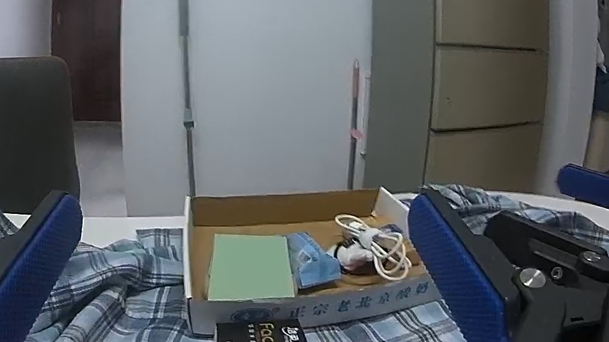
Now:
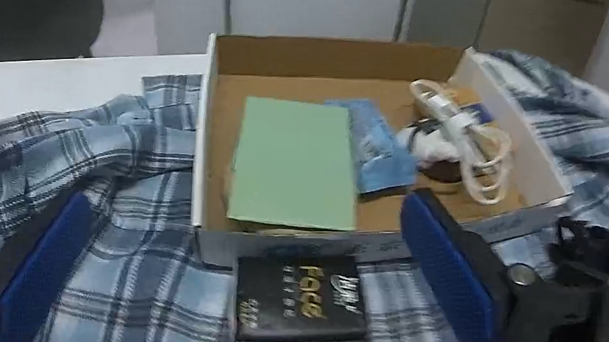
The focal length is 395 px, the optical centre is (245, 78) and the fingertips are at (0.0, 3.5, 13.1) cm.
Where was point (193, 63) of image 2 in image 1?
[173, 221]
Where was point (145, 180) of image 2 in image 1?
[147, 291]
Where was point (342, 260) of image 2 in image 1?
[289, 322]
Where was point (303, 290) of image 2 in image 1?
[263, 335]
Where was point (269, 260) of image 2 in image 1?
[238, 323]
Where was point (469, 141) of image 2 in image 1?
[377, 244]
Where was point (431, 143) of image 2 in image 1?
[351, 252]
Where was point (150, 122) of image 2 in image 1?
[147, 254]
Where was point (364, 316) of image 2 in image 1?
out of view
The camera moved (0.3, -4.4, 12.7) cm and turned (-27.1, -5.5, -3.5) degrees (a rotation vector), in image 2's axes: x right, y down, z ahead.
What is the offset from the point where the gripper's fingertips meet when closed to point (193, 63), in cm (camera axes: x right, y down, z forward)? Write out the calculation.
Same point in image 1: (173, 221)
Lens distortion: too large to triangulate
Depth ≈ 37.4 cm
Right of the camera = (x − centre x) × depth ÷ focal length = (193 − 245) × 37.4 ÷ 395 = -4.9 cm
Down from the camera = (y − centre y) × depth ÷ focal length = (63 − 78) × 37.4 ÷ 395 = -1.4 cm
Offset = (right, down, depth) − fingertips = (-4.9, -1.4, 37.4) − (0.0, 3.5, 13.1) = (-4.9, -4.9, 24.3) cm
Between the fingers? no
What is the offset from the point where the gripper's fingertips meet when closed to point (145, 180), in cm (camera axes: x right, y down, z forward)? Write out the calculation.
Same point in image 1: (147, 291)
Lens distortion: too large to triangulate
Depth ≈ 25.0 cm
Right of the camera ≈ -6.7 cm
Down from the camera ≈ 6.8 cm
Offset = (right, down, depth) − fingertips = (-6.7, 6.8, 25.0) − (0.0, 3.5, 13.1) = (-6.7, 3.3, 11.9) cm
Between the fingers? no
